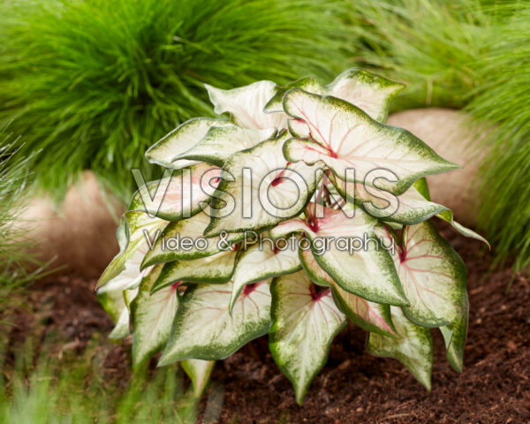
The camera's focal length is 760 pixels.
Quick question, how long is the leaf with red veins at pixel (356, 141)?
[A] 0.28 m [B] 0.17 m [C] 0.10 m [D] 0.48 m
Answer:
B
